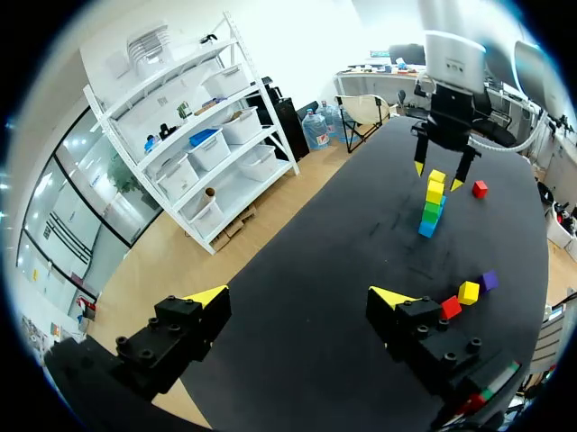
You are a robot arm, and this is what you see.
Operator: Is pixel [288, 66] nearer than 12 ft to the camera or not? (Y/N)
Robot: Y
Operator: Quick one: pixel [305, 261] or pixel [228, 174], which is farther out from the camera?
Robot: pixel [228, 174]
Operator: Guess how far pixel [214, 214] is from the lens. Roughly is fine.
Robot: 5 ft
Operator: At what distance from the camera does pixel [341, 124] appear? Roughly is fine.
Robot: 6 ft
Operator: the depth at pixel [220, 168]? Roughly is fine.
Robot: 4 ft
